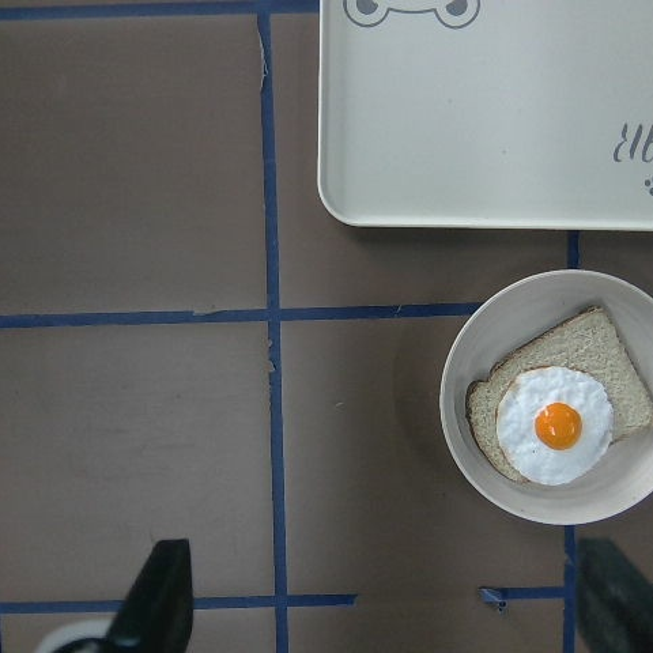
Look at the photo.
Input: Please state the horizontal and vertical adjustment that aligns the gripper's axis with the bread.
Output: The move is 0.182m right and 0.009m up.
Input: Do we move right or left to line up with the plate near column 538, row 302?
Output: It's right for the plate near column 538, row 302.
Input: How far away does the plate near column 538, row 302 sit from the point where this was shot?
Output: 0.490m.
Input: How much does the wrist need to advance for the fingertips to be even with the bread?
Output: Close to 0.332m.
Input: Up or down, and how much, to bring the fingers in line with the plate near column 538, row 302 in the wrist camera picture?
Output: I'd say 0.040m up.
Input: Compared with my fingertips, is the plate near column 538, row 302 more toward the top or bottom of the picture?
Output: The plate near column 538, row 302 is closer to the top edge than the fingertips.
